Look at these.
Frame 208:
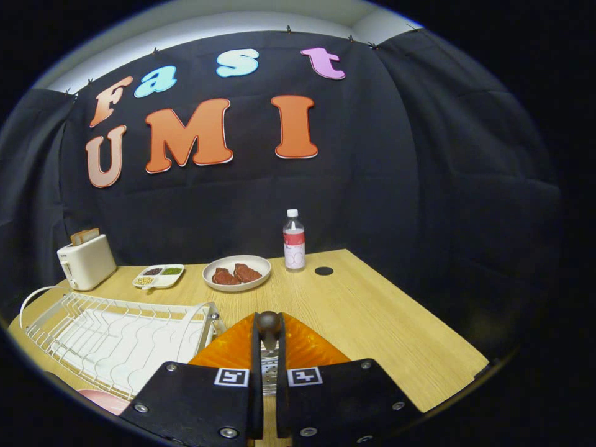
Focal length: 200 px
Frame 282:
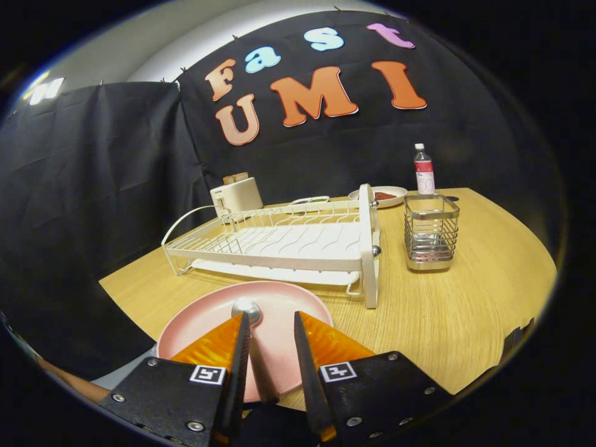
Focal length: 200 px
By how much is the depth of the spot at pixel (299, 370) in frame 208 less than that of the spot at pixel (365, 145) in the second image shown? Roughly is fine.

65 cm

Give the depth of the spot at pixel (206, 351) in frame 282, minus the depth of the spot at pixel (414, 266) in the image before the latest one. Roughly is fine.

-70 cm

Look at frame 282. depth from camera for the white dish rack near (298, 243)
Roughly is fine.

40 cm

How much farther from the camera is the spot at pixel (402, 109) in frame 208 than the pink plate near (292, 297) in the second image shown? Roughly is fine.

43 cm

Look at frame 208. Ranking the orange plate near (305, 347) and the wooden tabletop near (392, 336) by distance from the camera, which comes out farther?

The wooden tabletop

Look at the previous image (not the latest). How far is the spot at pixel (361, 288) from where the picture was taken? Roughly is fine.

43 cm

